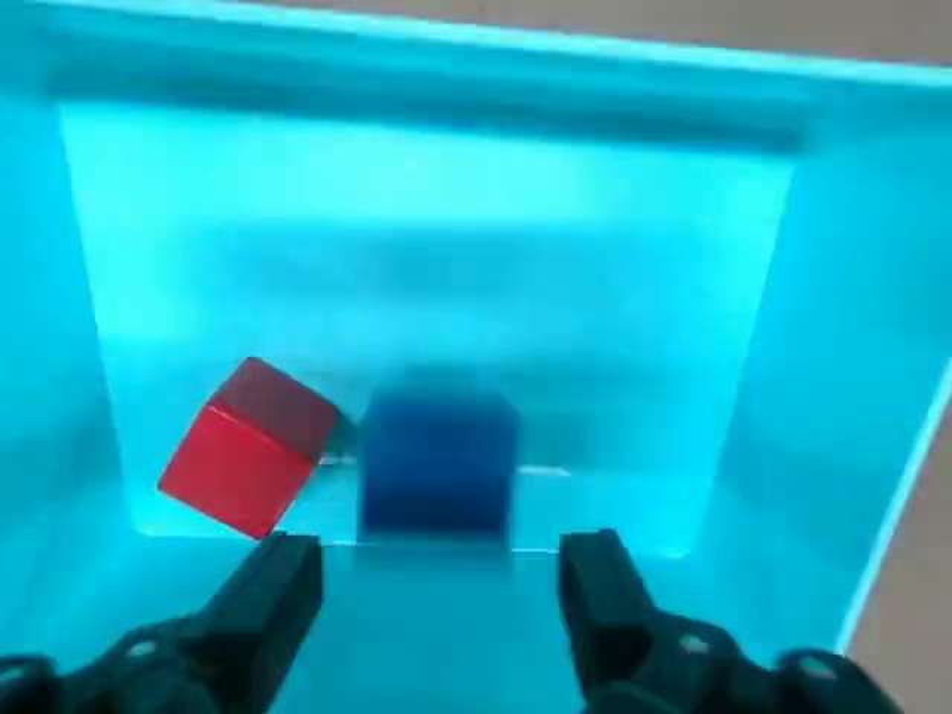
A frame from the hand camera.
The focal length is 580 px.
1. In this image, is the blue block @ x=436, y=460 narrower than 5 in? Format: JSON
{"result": true}
